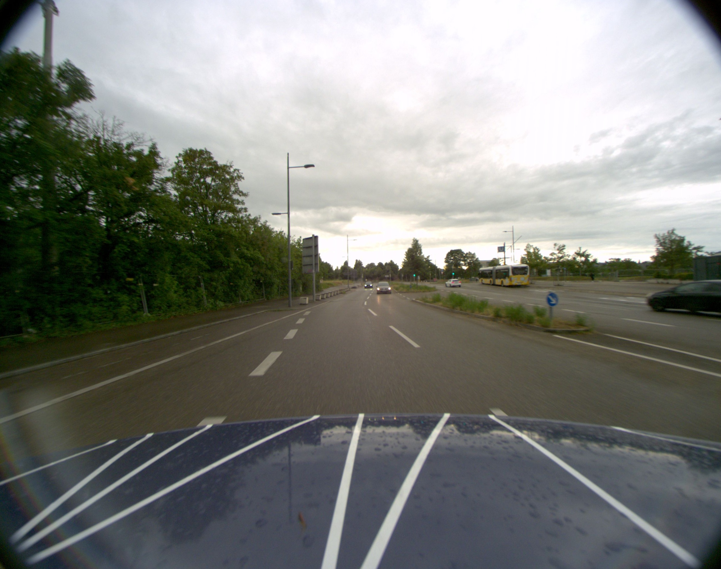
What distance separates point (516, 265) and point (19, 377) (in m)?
42.7

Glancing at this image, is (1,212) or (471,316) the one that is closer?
(1,212)

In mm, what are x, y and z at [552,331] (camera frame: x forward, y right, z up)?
(6740, 5082, -1166)

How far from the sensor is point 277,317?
12742 mm

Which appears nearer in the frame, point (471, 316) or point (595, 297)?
point (471, 316)

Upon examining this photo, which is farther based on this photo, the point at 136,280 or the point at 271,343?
the point at 136,280

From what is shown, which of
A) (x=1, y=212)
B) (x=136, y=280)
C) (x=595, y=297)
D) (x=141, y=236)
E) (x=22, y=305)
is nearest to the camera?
(x=1, y=212)

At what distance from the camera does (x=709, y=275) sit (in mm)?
19187

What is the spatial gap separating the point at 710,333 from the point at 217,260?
21114 millimetres

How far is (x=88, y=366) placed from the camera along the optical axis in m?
5.49

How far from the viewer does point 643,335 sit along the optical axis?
23.1 ft

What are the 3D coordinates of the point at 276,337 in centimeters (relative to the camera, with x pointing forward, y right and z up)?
(810, -272, -162)

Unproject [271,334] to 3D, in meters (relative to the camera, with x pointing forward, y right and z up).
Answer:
(8.63, -3.10, -1.60)

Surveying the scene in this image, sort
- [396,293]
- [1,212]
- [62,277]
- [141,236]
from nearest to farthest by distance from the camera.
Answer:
[1,212] → [62,277] → [141,236] → [396,293]

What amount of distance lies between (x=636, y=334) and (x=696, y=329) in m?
3.03

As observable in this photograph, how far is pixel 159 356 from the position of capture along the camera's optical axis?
20.2ft

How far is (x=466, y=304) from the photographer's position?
40.3 feet

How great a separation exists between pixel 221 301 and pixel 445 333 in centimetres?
1422

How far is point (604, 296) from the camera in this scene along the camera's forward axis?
21.1 metres

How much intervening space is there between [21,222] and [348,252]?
137ft

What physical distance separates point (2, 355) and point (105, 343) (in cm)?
173

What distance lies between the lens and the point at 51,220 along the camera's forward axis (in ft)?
21.6

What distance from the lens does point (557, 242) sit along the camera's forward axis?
33499mm
